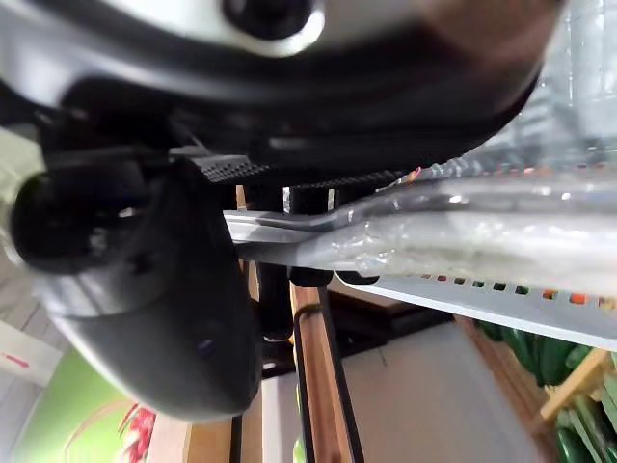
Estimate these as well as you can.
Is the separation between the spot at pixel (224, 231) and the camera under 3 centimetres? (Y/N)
N.
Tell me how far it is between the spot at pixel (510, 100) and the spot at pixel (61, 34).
6.9 centimetres.
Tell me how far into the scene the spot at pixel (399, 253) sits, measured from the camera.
7.0 centimetres.
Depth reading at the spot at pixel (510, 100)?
5.2 centimetres.
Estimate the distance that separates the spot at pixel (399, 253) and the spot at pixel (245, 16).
5.5 centimetres.
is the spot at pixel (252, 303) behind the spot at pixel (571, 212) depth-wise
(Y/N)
Y.
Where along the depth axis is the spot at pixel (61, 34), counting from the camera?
3.6 centimetres.
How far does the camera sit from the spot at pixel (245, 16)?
3.7 centimetres.
